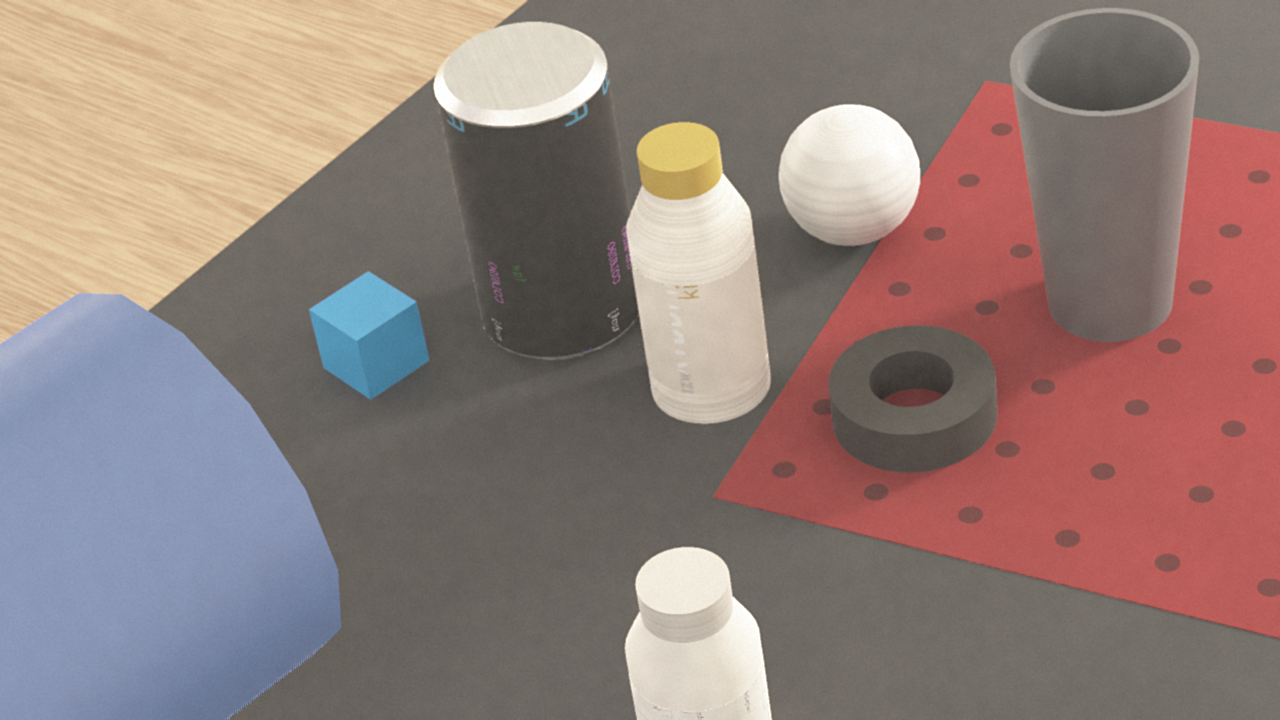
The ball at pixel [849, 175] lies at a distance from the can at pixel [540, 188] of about 13.1 cm.
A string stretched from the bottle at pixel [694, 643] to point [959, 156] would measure 37.2 cm.
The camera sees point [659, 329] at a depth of 111.6 cm.
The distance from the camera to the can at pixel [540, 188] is 112.0 cm.
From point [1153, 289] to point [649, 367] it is 19.5 cm.
